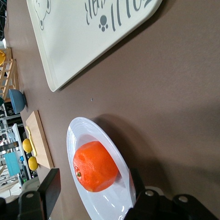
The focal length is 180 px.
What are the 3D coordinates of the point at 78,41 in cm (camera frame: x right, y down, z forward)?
(-5.2, -11.4, 29.4)

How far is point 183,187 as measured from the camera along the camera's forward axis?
18.6 centimetres

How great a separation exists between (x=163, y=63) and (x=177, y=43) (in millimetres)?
23

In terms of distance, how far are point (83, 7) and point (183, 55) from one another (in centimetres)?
18.1

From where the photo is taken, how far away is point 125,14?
0.638 feet

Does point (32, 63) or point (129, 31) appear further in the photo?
point (32, 63)

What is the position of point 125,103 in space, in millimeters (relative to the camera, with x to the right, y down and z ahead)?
(21, -8, 235)

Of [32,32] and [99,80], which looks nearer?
[99,80]

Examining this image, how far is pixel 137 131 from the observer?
0.748 feet

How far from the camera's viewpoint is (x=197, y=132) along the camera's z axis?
0.160m

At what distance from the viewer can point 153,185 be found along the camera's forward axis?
224mm

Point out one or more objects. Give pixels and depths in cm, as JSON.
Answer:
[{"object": "orange", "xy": [94, 166], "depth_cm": 24.5}]

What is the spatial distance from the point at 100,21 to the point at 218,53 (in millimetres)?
159

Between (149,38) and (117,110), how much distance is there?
107mm

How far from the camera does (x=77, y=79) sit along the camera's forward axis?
13.41 inches

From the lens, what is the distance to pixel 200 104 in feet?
0.497

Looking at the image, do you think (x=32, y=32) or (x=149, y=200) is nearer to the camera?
(x=149, y=200)

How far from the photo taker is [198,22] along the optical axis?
0.139 meters
